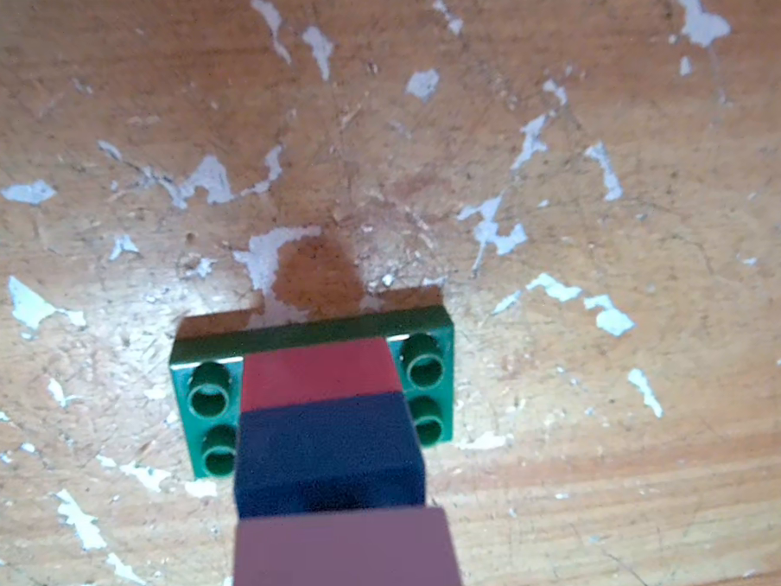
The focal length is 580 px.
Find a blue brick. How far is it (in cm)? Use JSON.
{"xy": [324, 456], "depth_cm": 10.0}
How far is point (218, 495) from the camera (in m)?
0.152
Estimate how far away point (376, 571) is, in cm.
8.1
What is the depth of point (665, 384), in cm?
15.5
